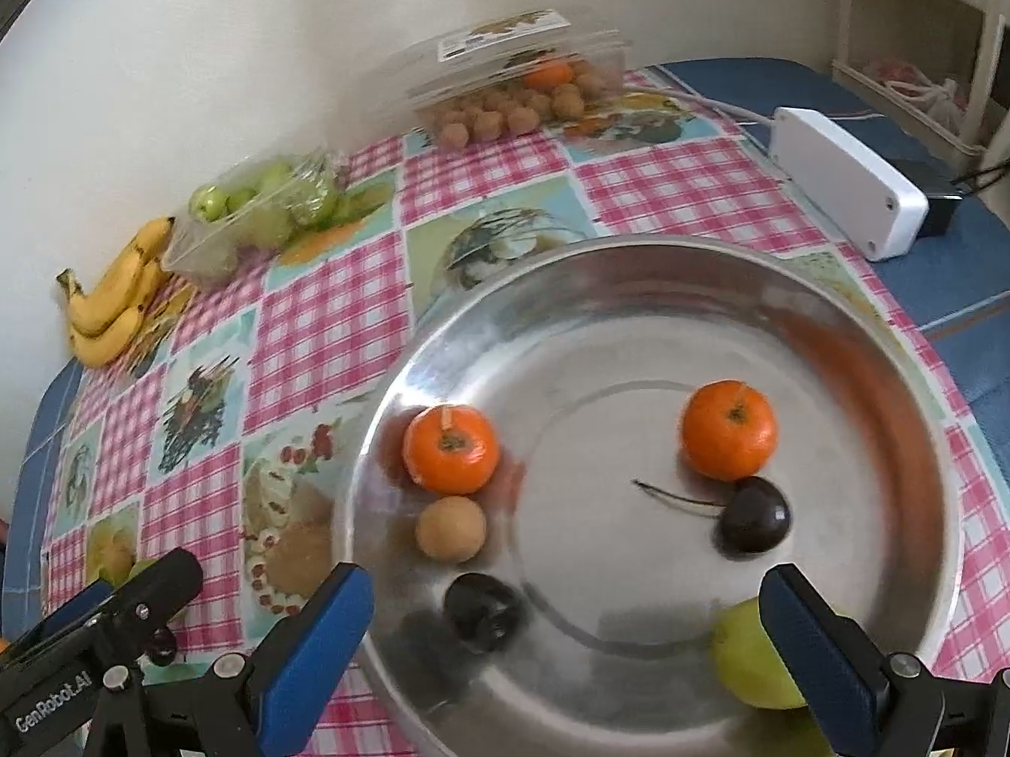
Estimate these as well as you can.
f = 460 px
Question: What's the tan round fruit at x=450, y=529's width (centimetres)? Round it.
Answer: Probably around 3 cm.

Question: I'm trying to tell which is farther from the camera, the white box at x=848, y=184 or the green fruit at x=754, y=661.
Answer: The white box, I'd say.

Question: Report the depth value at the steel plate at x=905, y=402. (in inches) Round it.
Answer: About 6 in from the camera.

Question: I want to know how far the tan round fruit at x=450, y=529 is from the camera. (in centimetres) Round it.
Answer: Maybe 16 cm.

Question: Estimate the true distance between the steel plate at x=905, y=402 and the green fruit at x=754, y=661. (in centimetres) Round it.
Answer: Roughly 11 cm in a straight line.

